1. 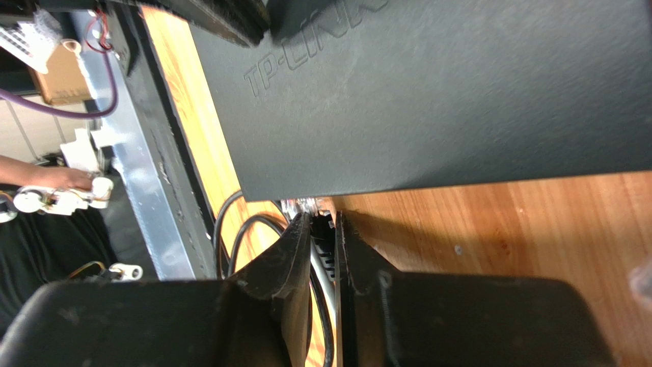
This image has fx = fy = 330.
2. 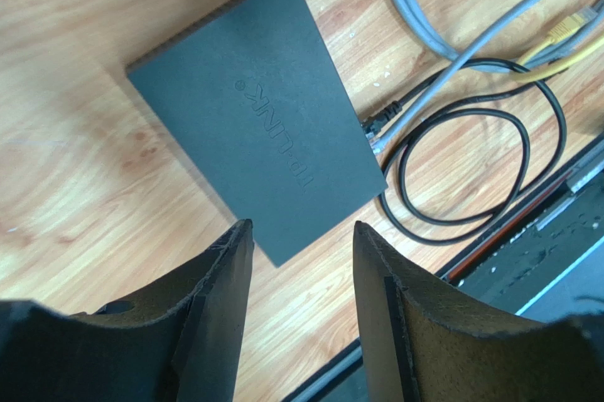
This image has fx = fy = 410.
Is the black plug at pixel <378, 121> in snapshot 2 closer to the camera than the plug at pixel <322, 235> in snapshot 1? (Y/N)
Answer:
N
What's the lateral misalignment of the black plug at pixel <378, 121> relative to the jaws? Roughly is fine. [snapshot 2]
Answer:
5 cm to the right
